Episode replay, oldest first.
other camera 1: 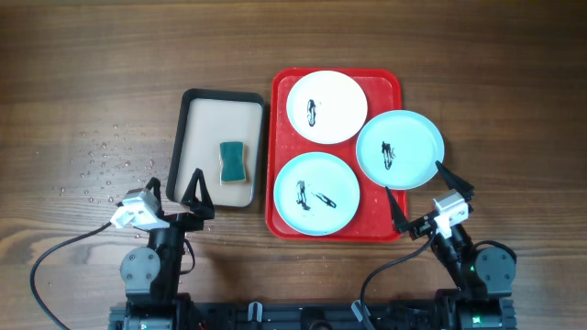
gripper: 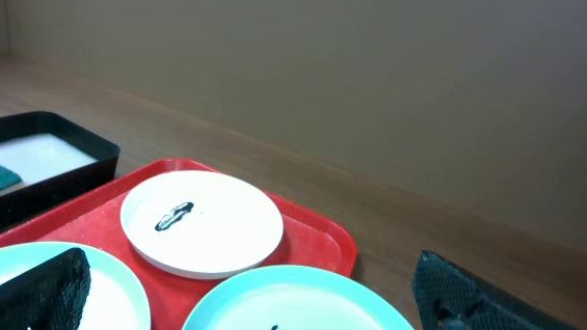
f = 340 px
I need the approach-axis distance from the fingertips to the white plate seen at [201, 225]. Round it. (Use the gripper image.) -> ~25 centimeters
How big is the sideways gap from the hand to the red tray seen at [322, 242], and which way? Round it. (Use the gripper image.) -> right by 9 centimeters
